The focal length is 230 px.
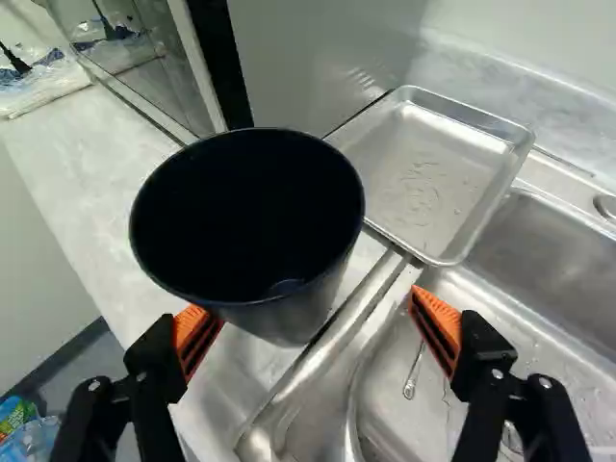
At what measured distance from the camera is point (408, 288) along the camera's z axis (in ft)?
0.80

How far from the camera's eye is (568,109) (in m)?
0.33

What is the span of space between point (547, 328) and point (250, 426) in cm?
50.9

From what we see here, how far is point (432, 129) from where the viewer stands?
38.9 centimetres

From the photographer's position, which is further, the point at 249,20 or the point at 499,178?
the point at 499,178

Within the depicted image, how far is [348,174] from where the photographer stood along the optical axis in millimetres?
98

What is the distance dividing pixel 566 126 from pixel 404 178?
0.892ft

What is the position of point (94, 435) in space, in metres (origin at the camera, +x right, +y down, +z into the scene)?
(-0.086, 0.074, 0.084)

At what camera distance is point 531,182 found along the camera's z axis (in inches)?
12.99

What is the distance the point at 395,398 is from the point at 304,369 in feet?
0.82

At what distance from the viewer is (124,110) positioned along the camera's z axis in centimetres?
39.5

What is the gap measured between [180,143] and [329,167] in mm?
344

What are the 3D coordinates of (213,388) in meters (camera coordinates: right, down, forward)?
(-0.090, 0.126, 0.197)

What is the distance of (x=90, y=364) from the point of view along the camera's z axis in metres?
0.89

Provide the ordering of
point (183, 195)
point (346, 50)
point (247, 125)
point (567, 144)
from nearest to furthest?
point (183, 195), point (247, 125), point (346, 50), point (567, 144)

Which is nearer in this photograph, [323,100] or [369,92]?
[323,100]

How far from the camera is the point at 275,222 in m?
0.16
